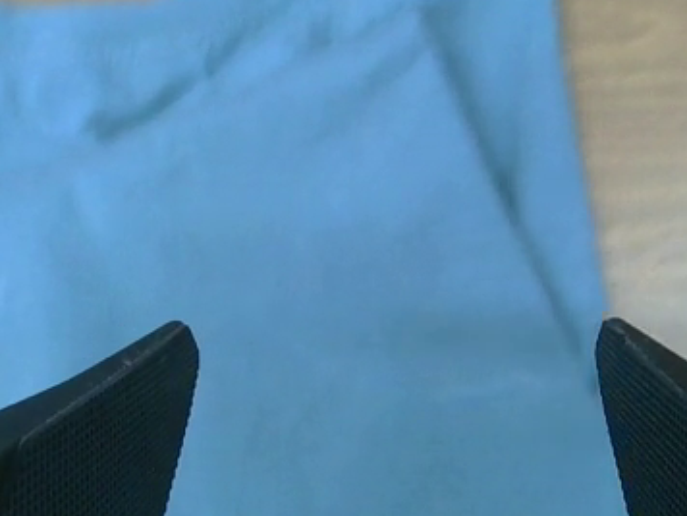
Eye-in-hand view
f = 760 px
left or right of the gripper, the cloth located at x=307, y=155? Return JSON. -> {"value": "left"}
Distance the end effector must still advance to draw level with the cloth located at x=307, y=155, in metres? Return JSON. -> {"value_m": 0.103}
